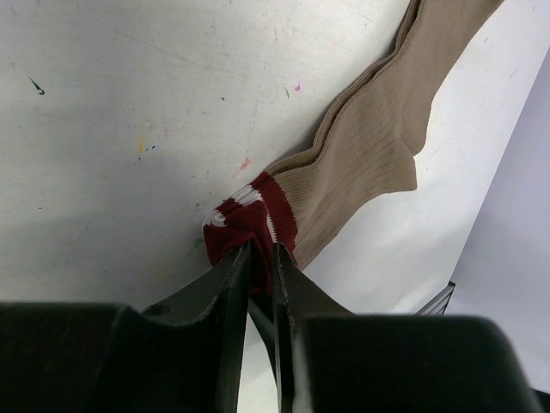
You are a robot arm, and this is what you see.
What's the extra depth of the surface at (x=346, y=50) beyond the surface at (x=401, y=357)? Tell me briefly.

That's about 13.1 centimeters.

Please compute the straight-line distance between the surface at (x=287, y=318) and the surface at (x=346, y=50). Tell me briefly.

approx 14.0 centimeters

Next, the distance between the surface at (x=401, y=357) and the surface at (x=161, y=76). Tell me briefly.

approx 10.5 centimeters

